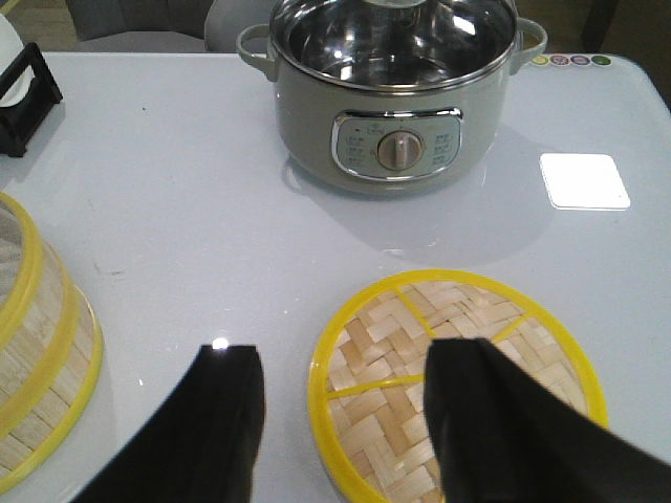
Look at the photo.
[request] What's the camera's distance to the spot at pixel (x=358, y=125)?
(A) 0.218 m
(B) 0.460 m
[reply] B
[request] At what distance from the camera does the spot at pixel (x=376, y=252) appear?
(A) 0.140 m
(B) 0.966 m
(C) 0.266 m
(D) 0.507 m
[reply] D
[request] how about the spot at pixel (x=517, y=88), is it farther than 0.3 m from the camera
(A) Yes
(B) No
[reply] A
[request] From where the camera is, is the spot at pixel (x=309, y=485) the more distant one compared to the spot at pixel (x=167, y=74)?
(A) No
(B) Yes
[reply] A
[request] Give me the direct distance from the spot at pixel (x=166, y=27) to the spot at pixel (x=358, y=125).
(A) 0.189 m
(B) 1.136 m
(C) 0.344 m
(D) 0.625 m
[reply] B
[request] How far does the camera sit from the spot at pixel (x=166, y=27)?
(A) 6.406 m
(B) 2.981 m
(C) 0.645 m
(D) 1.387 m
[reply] D
